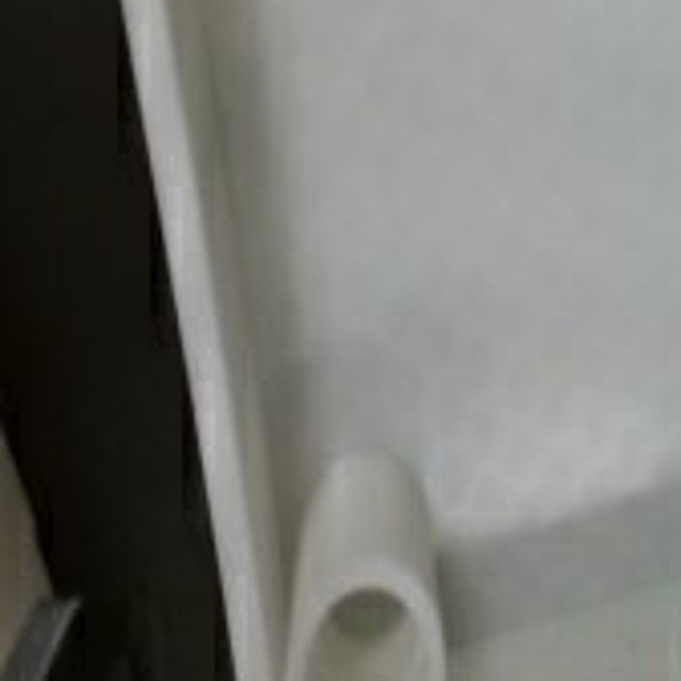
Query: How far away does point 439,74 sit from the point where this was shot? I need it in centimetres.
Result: roughly 13.3 cm
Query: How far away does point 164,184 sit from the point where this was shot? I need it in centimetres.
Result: roughly 10.4 cm
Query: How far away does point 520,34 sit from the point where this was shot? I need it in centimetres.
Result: roughly 13.1 cm
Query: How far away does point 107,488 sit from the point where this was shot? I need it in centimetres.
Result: roughly 15.3 cm
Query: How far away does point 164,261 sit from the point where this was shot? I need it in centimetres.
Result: roughly 14.2 cm
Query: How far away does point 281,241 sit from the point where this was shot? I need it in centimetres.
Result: roughly 14.0 cm
